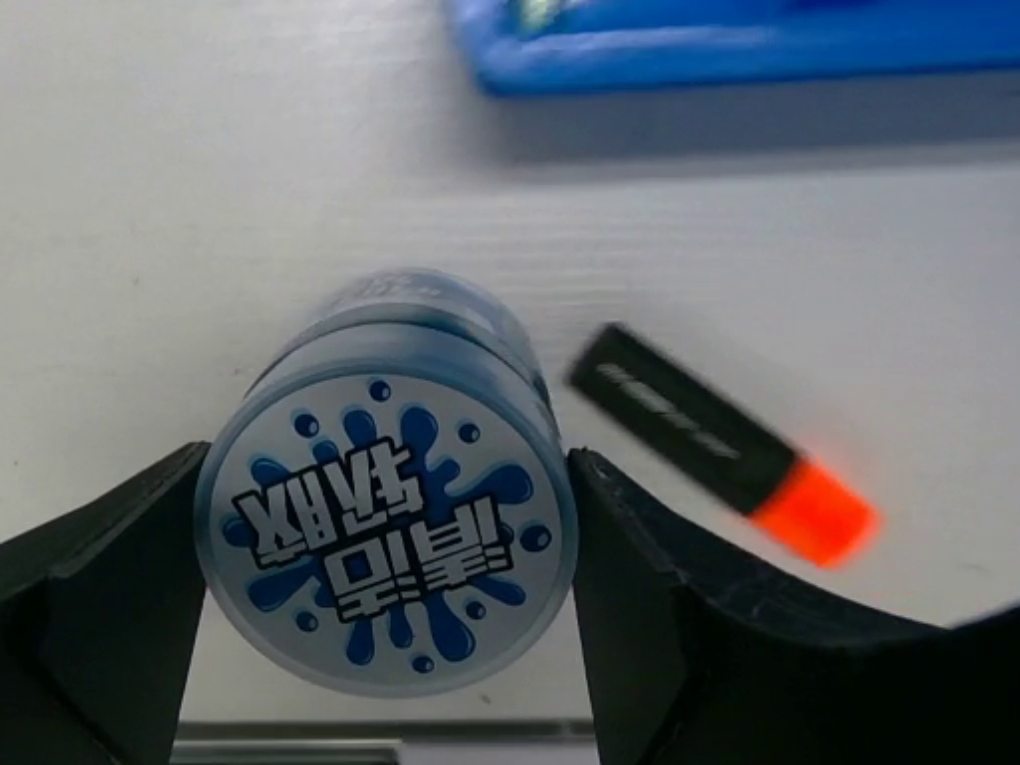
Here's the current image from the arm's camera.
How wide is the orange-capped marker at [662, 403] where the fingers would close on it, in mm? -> 25 millimetres.
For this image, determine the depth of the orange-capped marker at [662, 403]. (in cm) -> 23.4 centimetres.
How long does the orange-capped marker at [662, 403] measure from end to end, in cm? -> 10.6 centimetres.
